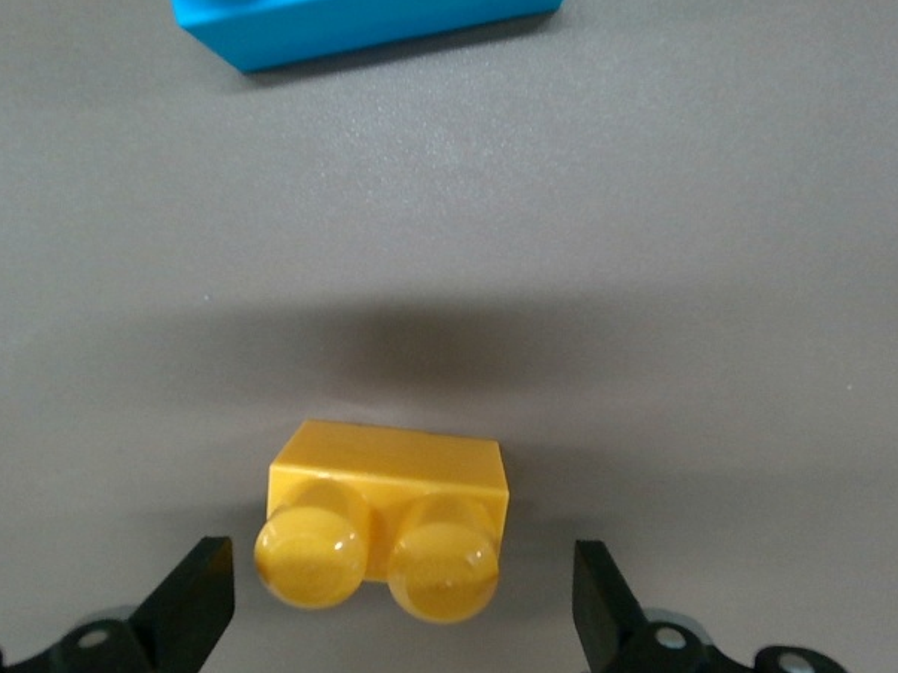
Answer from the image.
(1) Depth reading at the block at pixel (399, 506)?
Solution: 6 in.
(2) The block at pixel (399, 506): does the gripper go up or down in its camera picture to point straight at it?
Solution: Up.
